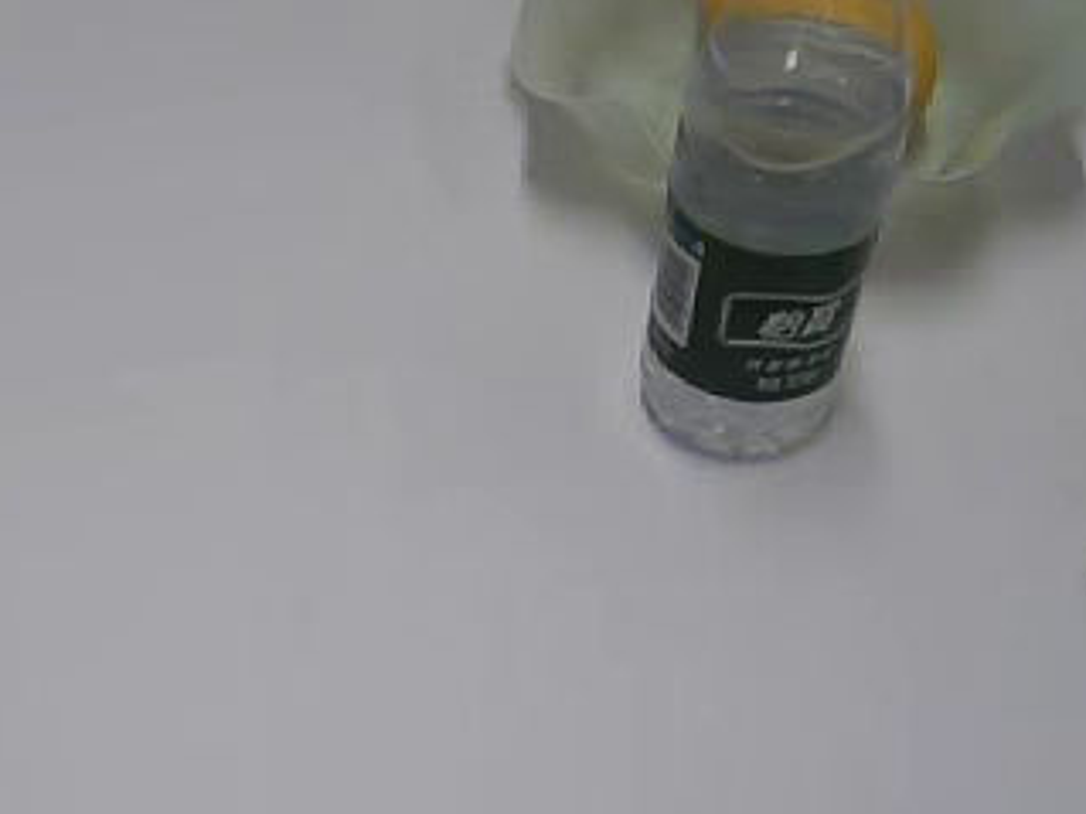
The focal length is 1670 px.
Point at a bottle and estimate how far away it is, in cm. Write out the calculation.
Pixel: (791, 131)
Edges: (681, 119), (901, 164)
Span in the image = sqrt((901 - 681)**2 + (164 - 119)**2) = 225 px
Actual span ~ 5.8 cm
Distance from the camera = focal length * actual span / span in the image = 1670 * 5.8 / 225 = 43.0 cm
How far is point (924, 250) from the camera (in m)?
0.568
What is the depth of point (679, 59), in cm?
63.9
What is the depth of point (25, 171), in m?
0.587
